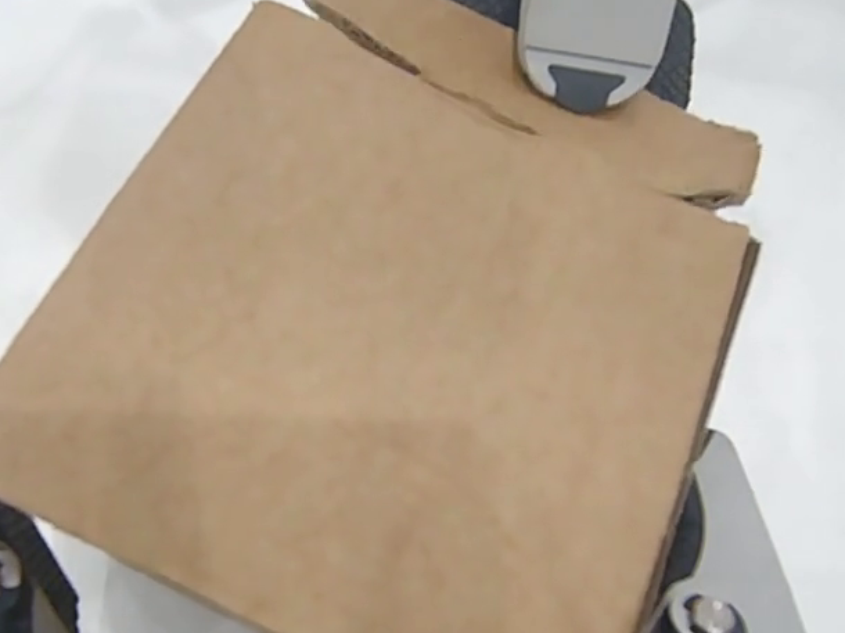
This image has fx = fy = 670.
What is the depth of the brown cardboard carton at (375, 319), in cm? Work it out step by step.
Actual size ≈ 8.5 cm
Edge pixels: (117, 194), (690, 472)
Apparent size = √((690 − 117)² + (472 − 194)²) = 637 px
Distance = focal length × actual size / apparent size = 670 × 8.5 / 637 = 8.9 cm
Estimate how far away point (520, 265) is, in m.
0.093
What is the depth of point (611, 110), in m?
0.104
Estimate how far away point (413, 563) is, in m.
0.077
